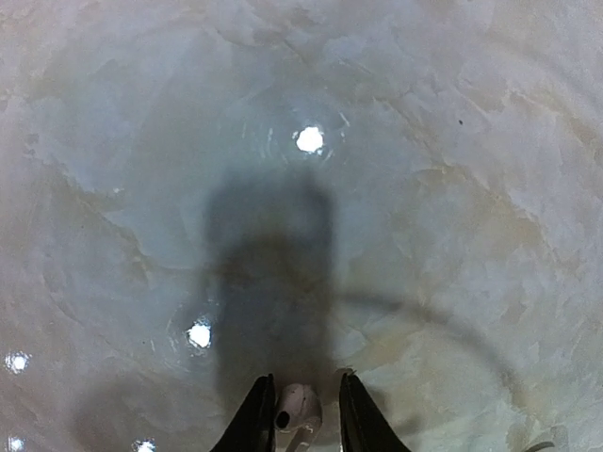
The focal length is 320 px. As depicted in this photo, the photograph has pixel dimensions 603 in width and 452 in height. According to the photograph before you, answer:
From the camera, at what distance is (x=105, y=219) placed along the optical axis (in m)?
0.088

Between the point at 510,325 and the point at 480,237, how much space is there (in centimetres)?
3.7

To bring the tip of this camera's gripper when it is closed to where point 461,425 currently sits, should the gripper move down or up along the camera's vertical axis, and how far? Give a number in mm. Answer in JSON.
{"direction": "down", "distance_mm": 27}

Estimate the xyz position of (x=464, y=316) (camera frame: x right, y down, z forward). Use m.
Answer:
(0.054, 0.031, 0.095)

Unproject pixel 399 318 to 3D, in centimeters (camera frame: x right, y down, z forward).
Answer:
(3.0, 2.9, 9.4)

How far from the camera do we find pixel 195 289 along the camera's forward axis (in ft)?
0.298

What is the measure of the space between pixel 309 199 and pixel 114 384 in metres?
0.096

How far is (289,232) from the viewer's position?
0.296 feet

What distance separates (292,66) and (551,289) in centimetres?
12.2

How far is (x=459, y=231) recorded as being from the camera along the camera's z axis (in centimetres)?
9.2

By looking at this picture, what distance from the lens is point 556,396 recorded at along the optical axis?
102mm

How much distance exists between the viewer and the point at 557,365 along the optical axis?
0.329ft

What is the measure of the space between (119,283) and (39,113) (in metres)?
0.069

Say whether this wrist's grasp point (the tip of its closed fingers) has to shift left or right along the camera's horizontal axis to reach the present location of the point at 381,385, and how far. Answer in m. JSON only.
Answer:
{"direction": "right", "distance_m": 0.025}

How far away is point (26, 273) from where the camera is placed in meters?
0.088

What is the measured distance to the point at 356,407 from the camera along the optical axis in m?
0.071

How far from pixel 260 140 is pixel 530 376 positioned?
138mm

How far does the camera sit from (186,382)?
94mm

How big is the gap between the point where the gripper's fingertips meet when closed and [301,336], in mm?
19

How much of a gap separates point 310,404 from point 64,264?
0.311 ft

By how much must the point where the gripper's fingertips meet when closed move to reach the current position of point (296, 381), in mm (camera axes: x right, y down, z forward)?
(-3, -2, 2)

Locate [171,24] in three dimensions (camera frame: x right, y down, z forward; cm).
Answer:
(-4.2, -6.3, 8.3)
